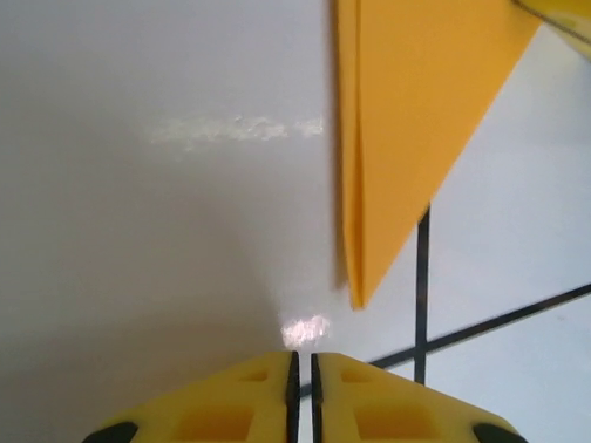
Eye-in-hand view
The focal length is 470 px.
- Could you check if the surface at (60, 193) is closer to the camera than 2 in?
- No.
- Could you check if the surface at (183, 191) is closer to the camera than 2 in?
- No.
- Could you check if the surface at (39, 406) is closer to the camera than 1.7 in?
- No.
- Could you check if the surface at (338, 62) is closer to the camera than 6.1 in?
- Yes.
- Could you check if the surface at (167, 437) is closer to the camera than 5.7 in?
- Yes.
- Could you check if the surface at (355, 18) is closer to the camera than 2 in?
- No.
